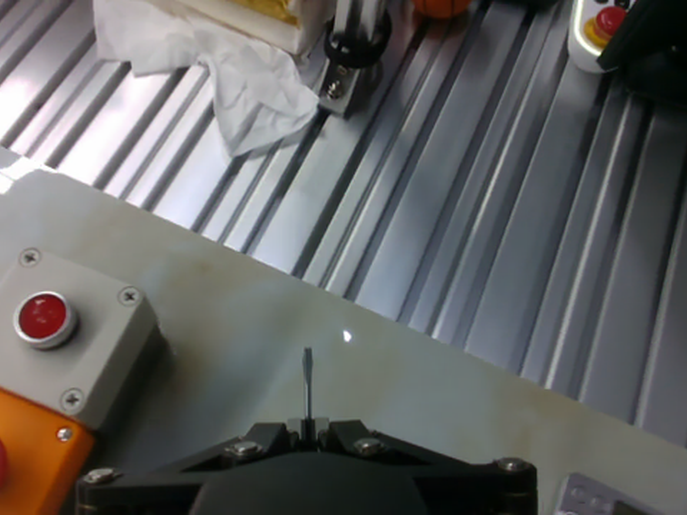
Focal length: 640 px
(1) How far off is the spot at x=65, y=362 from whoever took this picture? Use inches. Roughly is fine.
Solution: 13 inches
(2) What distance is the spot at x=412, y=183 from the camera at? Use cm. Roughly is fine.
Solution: 49 centimetres
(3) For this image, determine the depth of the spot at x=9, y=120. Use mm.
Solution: 475 millimetres
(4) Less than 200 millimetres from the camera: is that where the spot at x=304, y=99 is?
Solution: Nope
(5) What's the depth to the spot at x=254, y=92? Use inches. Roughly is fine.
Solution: 20 inches
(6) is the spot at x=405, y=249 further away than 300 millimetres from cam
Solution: Yep
